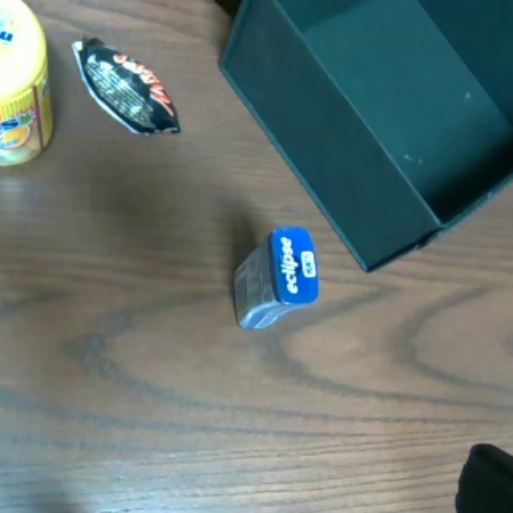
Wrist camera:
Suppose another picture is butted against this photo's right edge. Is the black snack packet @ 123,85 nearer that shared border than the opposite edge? no
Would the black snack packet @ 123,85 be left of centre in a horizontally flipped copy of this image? no
